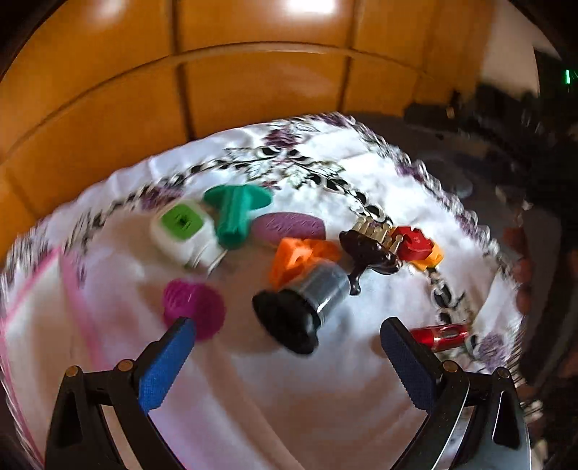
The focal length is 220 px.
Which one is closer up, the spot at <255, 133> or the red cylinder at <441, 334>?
the red cylinder at <441, 334>

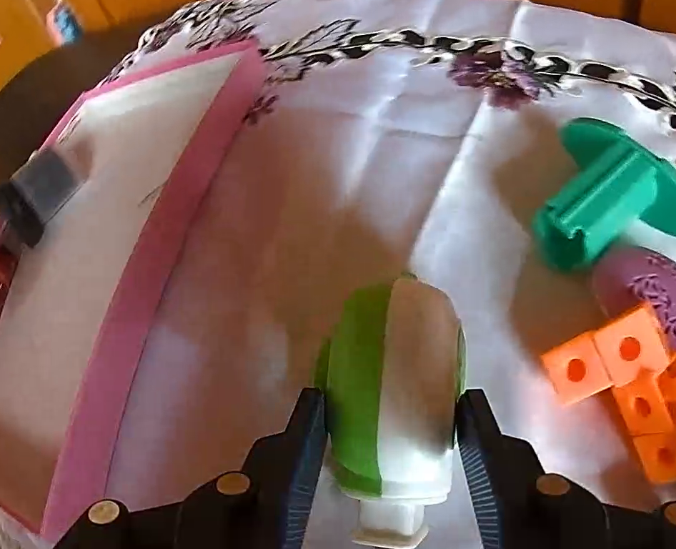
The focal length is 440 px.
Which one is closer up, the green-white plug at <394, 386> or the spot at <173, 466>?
the green-white plug at <394, 386>

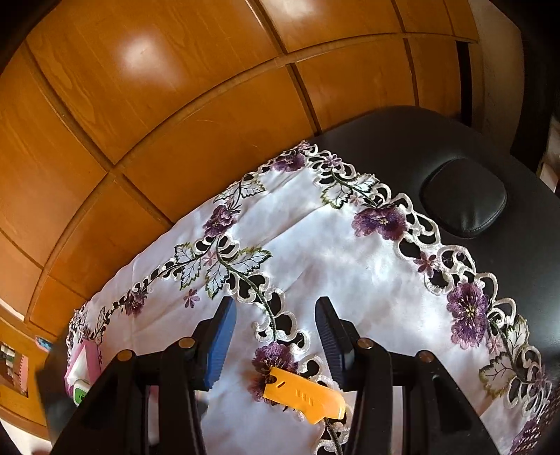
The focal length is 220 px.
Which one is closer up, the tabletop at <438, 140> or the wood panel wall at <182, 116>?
the tabletop

